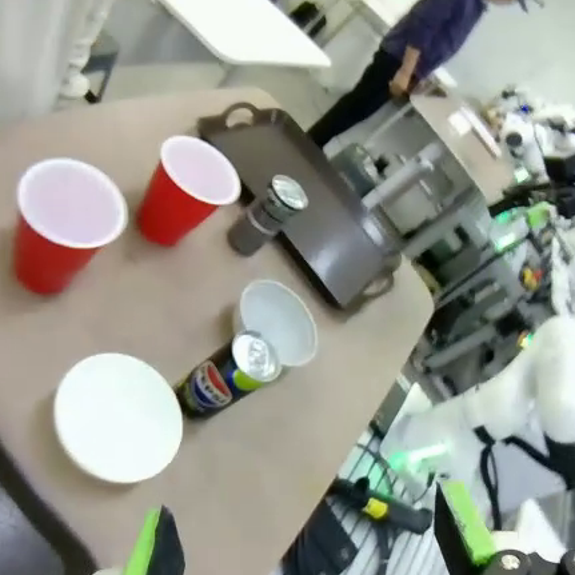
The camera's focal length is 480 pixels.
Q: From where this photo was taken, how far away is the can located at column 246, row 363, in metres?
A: Roughly 0.413 m
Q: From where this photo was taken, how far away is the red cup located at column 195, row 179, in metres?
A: Roughly 0.515 m
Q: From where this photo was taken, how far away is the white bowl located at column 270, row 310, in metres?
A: Roughly 0.608 m
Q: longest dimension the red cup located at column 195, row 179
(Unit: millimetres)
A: Roughly 124 mm
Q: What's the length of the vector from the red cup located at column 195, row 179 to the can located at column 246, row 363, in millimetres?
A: Roughly 228 mm
